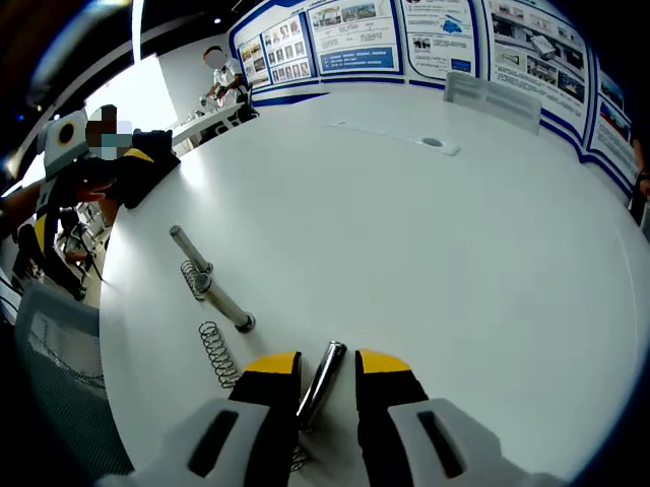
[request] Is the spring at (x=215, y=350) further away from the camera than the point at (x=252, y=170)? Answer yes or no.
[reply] No
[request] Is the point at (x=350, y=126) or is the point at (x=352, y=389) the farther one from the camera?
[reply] The point at (x=350, y=126)
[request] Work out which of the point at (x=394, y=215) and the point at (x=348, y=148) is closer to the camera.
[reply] The point at (x=394, y=215)
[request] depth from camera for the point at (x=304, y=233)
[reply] 19.9cm
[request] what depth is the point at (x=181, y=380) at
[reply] 11.5cm
